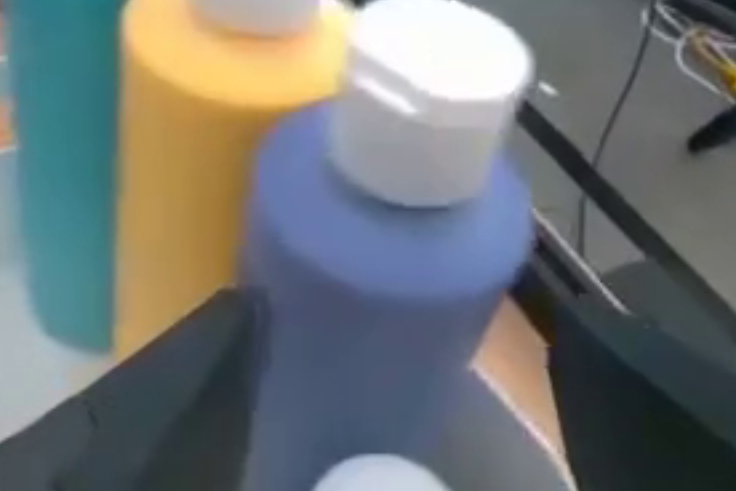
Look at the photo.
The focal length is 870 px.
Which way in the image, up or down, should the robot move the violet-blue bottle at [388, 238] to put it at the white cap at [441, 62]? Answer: up
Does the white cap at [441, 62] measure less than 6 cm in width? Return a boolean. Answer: true
